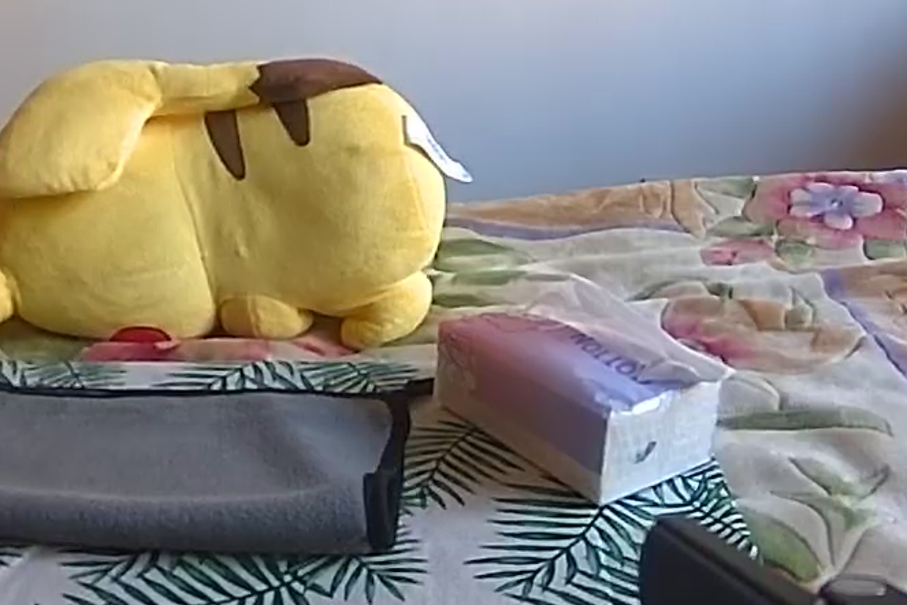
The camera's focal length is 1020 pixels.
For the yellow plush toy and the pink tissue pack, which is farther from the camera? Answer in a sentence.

Of the yellow plush toy and the pink tissue pack, the one farther from the camera is the yellow plush toy.

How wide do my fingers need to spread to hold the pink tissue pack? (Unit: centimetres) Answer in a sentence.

For the pink tissue pack, the width is 10.0 cm.

